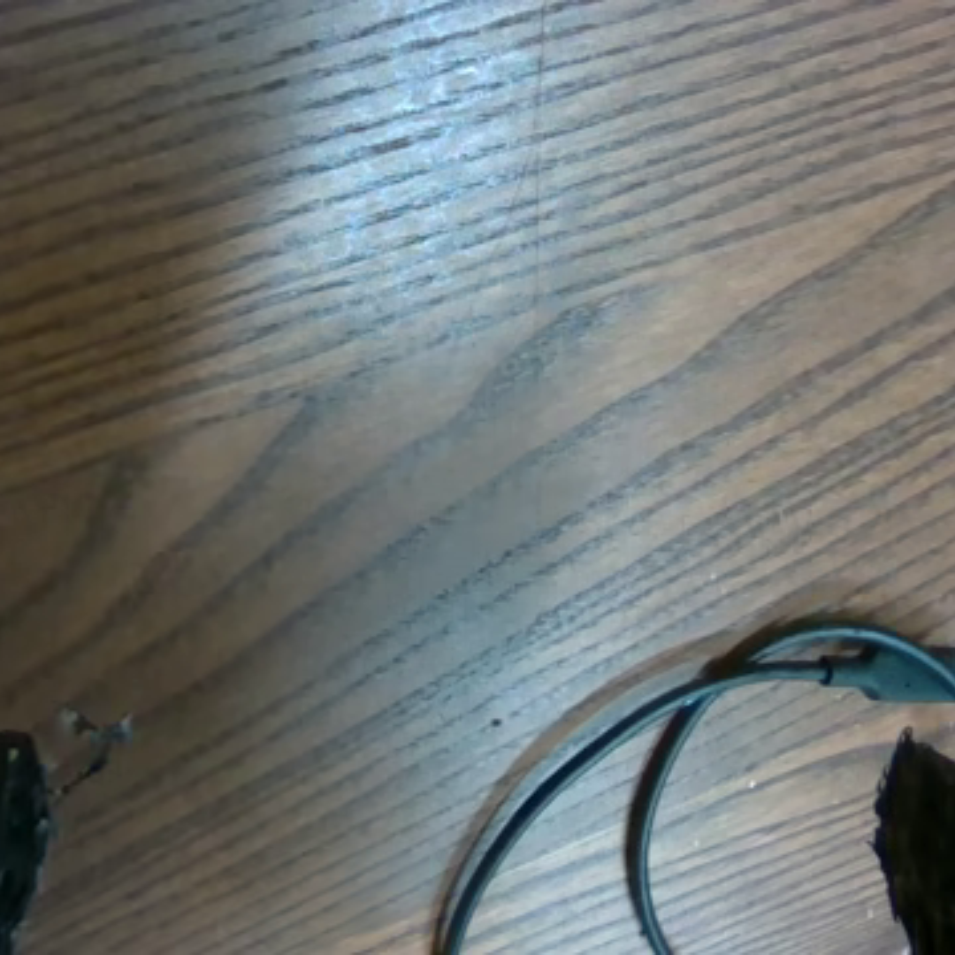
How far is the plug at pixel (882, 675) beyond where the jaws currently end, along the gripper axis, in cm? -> 8.7 cm
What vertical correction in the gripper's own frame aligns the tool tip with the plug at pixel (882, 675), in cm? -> down: 5.5 cm
